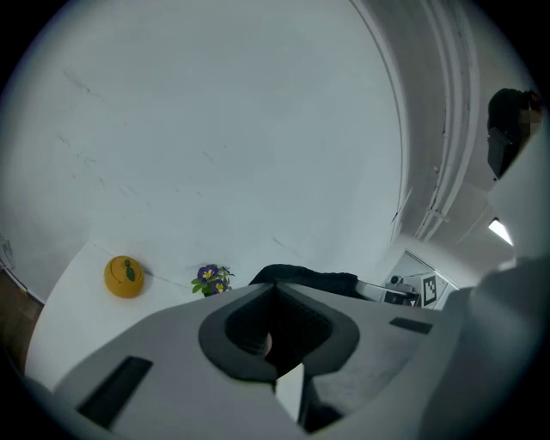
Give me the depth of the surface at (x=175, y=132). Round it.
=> 0.20 m
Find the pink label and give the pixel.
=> No pink label in view
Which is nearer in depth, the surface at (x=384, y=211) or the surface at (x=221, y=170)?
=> The surface at (x=221, y=170)
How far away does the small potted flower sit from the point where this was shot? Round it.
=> 0.32 m
